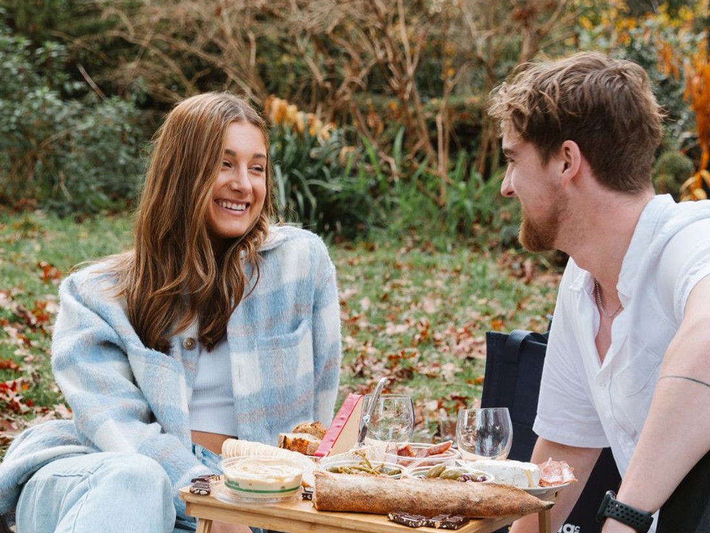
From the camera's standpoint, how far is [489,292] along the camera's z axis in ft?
25.2

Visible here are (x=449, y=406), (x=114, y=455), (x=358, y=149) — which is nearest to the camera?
(x=114, y=455)

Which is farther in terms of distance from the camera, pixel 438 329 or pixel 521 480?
pixel 438 329

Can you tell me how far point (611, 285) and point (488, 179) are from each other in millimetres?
9455

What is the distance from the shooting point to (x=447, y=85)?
1097 centimetres

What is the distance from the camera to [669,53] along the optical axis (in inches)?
374

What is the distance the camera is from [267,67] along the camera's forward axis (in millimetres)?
13340

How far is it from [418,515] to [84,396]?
1.22m

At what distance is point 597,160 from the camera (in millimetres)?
2187

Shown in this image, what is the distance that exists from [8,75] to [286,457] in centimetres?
1069

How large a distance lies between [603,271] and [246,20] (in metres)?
10.6

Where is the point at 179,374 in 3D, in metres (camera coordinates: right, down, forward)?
(-0.51, 0.32, 2.88)

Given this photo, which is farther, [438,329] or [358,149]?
[358,149]

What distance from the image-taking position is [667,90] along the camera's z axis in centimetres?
1128

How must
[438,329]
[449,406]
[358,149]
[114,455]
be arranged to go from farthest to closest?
[358,149] → [438,329] → [449,406] → [114,455]

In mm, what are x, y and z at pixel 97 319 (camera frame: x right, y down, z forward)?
(-742, 152, 2868)

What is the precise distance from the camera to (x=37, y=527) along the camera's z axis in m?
2.61

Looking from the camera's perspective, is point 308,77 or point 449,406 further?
point 308,77

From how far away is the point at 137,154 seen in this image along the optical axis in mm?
12493

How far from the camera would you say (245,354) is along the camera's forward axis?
2.97 m

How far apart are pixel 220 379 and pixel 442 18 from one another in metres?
9.30

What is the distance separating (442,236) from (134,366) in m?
6.83

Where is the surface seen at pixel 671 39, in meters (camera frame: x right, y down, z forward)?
(3.69, -2.65, 11.29)
